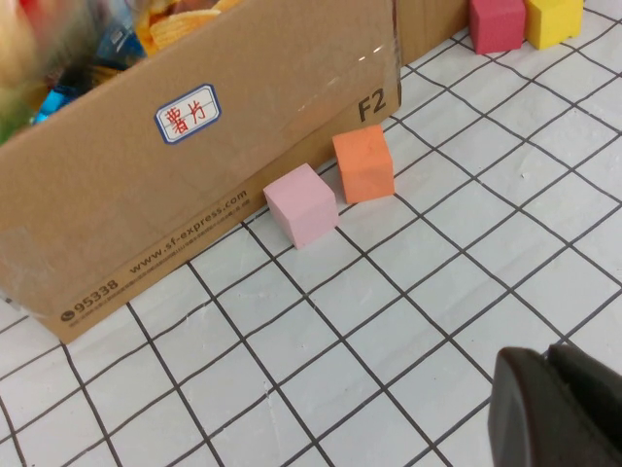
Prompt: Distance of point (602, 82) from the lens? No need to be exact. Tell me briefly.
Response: The z-distance from the camera to point (602, 82) is 44 cm.

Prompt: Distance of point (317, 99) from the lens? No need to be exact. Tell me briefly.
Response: The z-distance from the camera to point (317, 99) is 39 cm.

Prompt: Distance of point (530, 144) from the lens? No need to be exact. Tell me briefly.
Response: The z-distance from the camera to point (530, 144) is 42 cm.

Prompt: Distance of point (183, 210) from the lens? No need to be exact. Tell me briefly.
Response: The z-distance from the camera to point (183, 210) is 38 cm.

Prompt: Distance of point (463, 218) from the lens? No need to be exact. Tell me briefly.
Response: The z-distance from the camera to point (463, 218) is 39 cm.

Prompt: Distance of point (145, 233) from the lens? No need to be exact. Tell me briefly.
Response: The z-distance from the camera to point (145, 233) is 37 cm.

